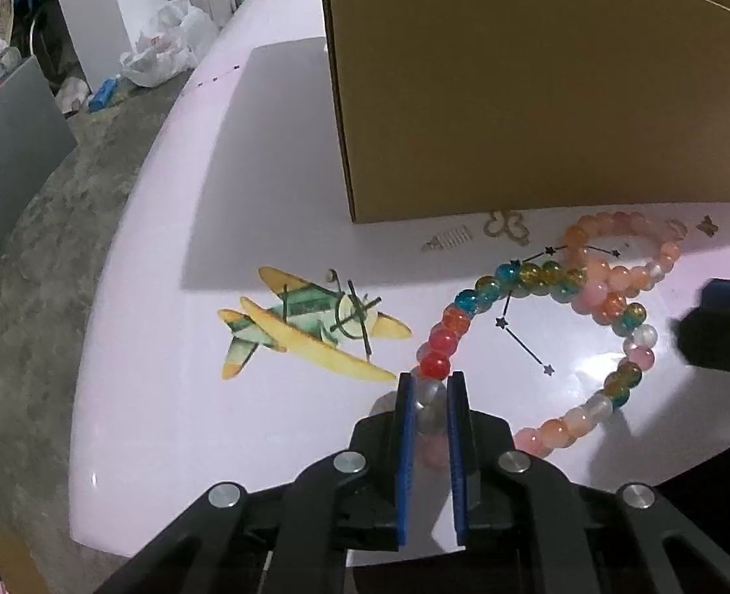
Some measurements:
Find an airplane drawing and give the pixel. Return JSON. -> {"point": [304, 321]}
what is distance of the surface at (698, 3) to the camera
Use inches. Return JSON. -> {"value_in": 2.7}
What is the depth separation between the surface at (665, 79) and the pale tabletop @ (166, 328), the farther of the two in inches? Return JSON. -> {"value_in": 2.1}
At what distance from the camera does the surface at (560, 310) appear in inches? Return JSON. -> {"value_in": 5.5}
